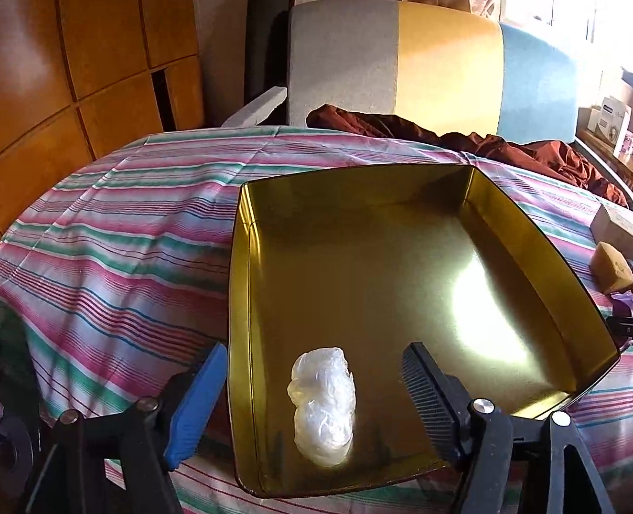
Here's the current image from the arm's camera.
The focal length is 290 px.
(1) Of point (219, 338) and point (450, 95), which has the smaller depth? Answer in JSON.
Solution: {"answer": "point (219, 338)"}
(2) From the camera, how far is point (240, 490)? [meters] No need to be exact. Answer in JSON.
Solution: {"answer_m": 0.13}
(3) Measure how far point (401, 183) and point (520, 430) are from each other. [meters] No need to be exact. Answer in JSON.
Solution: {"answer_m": 0.29}
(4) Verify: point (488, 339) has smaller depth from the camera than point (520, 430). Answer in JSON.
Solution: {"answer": false}
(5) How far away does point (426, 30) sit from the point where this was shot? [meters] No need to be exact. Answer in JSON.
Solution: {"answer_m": 0.70}
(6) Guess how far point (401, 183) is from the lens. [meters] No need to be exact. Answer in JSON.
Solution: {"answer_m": 0.32}
